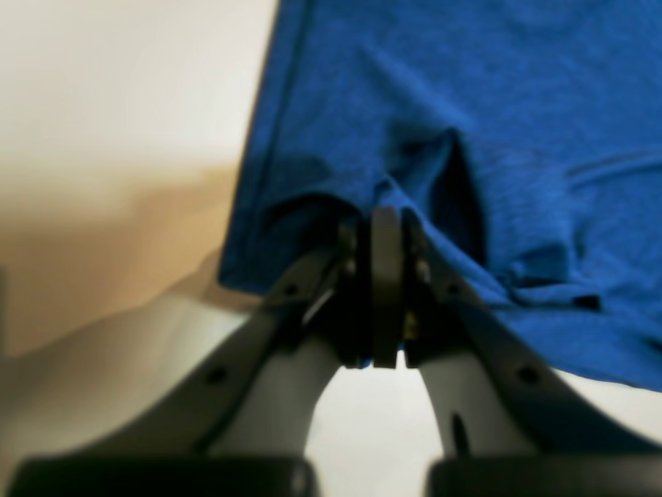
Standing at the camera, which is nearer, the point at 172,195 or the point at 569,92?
the point at 172,195

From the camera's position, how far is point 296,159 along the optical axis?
0.475ft

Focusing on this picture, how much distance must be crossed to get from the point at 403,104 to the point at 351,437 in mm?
143

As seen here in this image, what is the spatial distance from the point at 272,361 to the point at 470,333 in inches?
1.47

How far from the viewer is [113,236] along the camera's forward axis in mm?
124

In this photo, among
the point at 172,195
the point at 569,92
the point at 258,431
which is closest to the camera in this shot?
the point at 258,431

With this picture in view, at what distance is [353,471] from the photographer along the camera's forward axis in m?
0.16

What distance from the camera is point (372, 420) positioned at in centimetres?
16.3

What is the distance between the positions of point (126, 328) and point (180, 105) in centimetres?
7.3

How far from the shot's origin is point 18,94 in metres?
0.11

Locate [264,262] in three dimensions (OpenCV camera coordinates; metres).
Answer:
(-0.024, 0.005, 0.141)

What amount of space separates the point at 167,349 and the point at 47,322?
34 millimetres

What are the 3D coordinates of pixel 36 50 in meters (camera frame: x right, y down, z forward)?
(-0.080, -0.054, 0.112)

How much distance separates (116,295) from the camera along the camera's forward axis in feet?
0.41

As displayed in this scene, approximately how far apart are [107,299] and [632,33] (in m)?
0.29

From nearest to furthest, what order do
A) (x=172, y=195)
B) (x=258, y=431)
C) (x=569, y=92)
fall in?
1. (x=258, y=431)
2. (x=172, y=195)
3. (x=569, y=92)

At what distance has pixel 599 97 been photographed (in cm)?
19.3

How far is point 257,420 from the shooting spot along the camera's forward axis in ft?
0.21

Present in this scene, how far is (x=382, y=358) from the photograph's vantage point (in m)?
0.10

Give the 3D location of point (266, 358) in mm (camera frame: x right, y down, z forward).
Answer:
(-11, 20, 69)

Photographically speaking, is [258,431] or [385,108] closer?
[258,431]

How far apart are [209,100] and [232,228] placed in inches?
1.69

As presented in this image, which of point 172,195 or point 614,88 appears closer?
point 172,195
